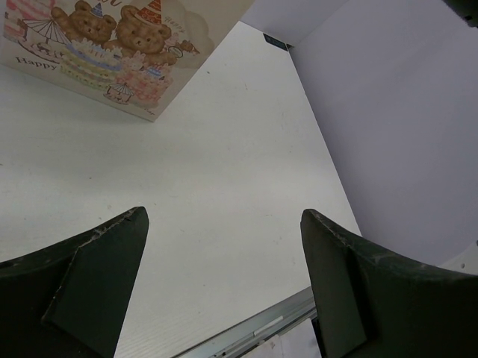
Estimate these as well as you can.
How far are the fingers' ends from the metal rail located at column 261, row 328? I'd put it at 40.5 centimeters.
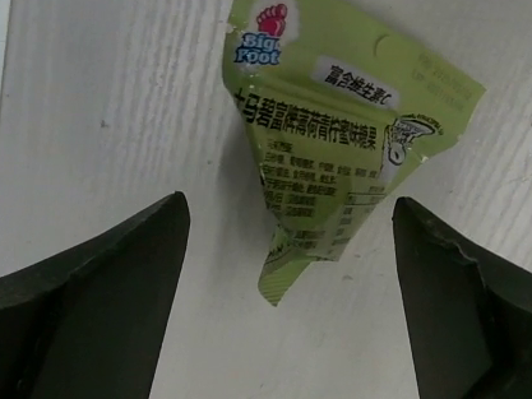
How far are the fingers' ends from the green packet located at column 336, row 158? I'd put it at 2.4 centimeters.
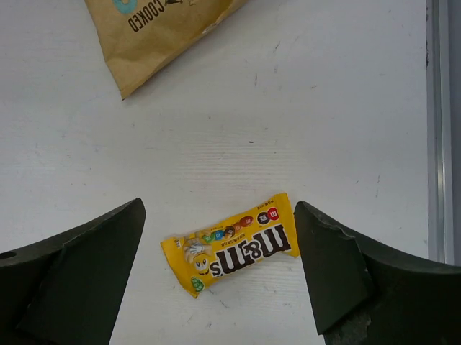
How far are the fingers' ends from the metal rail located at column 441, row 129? I'd put it at 29.5 centimeters.
